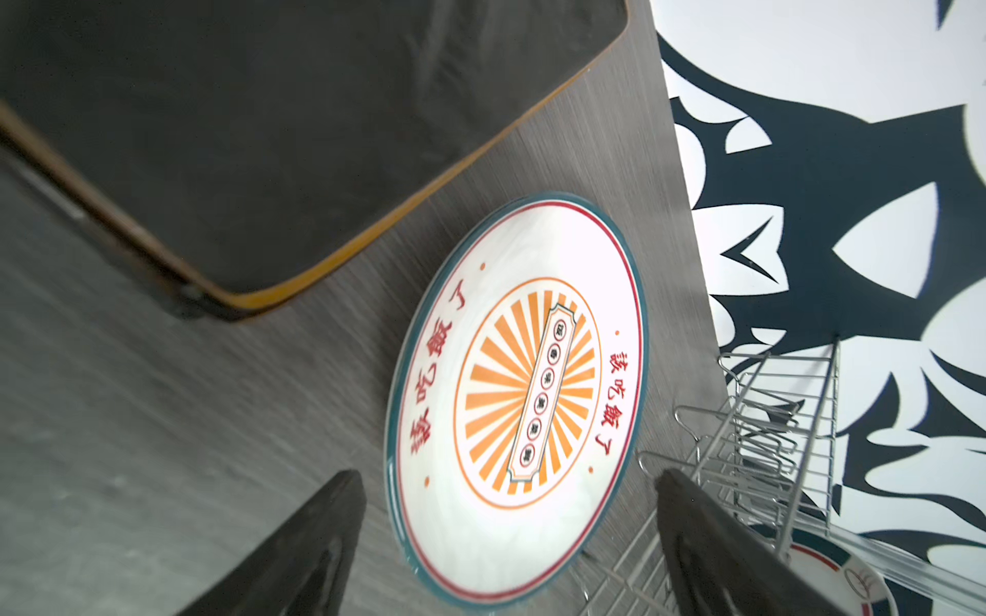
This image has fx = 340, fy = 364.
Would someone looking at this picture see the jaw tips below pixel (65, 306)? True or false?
true
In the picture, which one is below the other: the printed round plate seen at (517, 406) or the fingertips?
the fingertips
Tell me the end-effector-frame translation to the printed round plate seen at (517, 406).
0.9 centimeters right; 5.0 centimeters down; 8.4 centimeters forward
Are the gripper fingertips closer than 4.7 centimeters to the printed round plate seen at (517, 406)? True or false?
false
